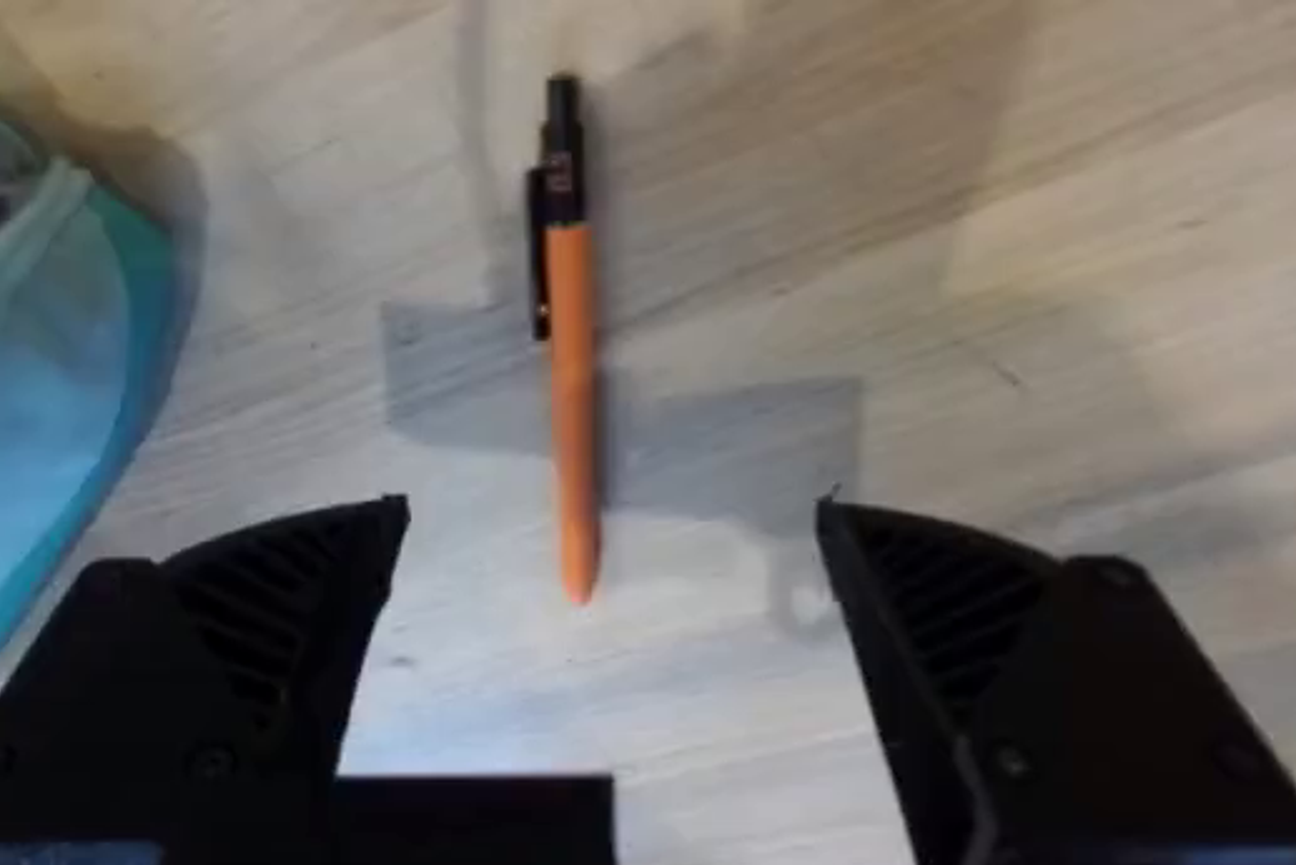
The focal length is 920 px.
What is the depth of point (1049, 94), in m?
0.202
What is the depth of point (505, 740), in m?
0.309
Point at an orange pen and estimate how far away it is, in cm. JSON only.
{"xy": [560, 234], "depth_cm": 22.2}
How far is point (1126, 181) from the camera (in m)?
0.207
